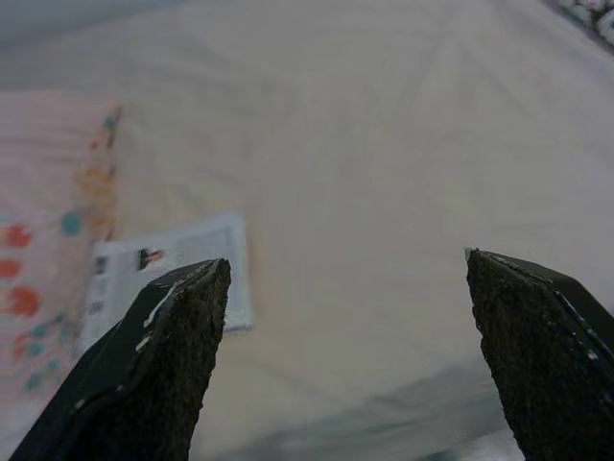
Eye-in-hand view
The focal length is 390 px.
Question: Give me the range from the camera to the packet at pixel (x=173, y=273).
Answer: approximately 90 mm

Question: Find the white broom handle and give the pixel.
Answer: This photo doesn't show any white broom handle.

